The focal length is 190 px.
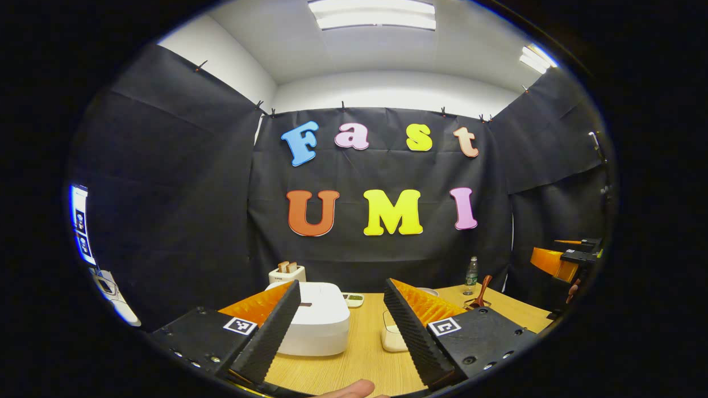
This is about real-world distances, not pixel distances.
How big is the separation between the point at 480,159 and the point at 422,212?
666 millimetres

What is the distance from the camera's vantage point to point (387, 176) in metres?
1.080

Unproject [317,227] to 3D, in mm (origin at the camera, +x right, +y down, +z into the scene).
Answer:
(-210, 185, 1011)

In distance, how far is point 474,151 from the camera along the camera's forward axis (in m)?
1.086

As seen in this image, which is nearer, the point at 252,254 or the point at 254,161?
the point at 252,254

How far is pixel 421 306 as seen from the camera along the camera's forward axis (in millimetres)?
92

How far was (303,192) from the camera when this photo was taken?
1.062m

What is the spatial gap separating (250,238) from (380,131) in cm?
115.5

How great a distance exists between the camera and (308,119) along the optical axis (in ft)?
3.837

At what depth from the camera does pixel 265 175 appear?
1054 millimetres

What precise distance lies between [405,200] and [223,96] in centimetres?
134.3

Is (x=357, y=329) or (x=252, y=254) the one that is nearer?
(x=357, y=329)

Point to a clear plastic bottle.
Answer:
(471, 276)

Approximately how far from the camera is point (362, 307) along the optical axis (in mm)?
655

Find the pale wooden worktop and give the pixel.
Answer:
(362, 359)

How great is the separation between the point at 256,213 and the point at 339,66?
87.98 inches

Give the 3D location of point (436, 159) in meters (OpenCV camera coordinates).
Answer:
(0.551, -0.305, 1.101)

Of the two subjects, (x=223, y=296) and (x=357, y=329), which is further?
(x=223, y=296)

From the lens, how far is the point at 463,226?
3.165ft
